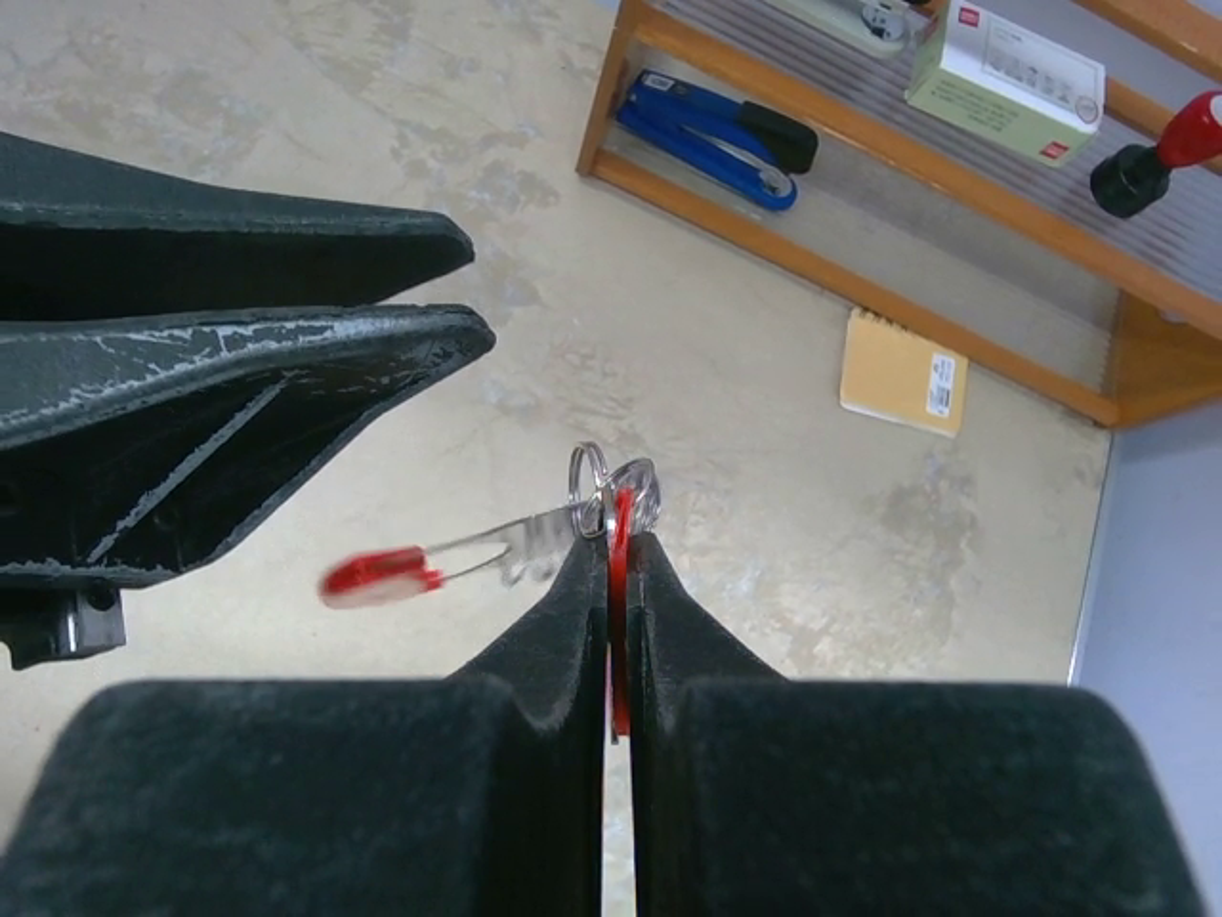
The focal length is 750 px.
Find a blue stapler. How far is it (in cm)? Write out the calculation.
Location: (745, 144)
Edge pixels: (699, 170), (733, 102)
Size in pixels = sqrt((733 - 699)^2 + (170 - 102)^2) = 76 px
Actual size ≈ 5.4 cm
Distance = focal length * actual size / size in pixels = 750 * 5.4 / 76 = 53.3 cm
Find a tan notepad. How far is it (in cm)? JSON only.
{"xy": [905, 381], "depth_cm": 58.9}
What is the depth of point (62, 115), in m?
0.498
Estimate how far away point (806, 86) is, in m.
0.444
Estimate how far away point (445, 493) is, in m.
0.500
